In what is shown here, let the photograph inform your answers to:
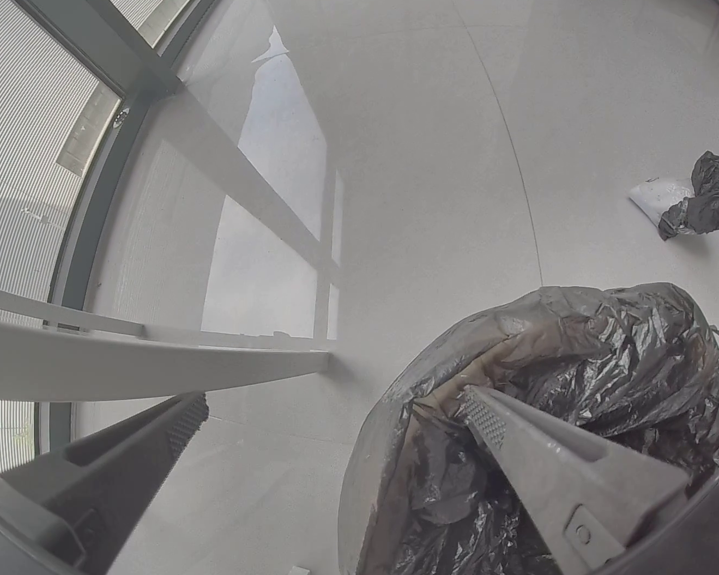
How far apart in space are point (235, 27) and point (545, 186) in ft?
3.304

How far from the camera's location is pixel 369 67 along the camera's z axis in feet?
1.574

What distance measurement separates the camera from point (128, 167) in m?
0.556

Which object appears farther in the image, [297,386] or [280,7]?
[280,7]

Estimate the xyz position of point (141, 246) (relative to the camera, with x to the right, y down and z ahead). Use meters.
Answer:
(-0.458, -0.077, 0.486)

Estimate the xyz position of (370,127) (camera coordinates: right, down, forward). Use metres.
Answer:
(0.024, -0.277, 0.446)

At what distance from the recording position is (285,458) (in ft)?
1.178

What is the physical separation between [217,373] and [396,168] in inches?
15.15

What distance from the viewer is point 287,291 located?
410 millimetres

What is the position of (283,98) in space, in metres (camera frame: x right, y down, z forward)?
(-0.155, -0.399, 0.502)

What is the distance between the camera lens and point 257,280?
422 millimetres

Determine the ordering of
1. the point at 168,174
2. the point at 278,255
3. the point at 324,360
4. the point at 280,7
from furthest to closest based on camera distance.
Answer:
the point at 280,7, the point at 168,174, the point at 278,255, the point at 324,360

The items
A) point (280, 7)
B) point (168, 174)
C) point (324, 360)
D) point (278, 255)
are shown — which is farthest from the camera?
point (280, 7)

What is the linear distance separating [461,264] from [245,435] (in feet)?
1.287

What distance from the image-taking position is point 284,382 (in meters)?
0.383

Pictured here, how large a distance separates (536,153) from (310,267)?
15.81 inches

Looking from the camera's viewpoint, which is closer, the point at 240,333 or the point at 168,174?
the point at 240,333

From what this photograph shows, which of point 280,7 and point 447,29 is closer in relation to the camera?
point 447,29

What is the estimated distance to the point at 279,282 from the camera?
0.415 metres

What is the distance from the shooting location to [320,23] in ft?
1.805

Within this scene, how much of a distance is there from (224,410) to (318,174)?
0.409 meters

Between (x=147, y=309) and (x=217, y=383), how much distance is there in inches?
16.88

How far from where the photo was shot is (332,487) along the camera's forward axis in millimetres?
342
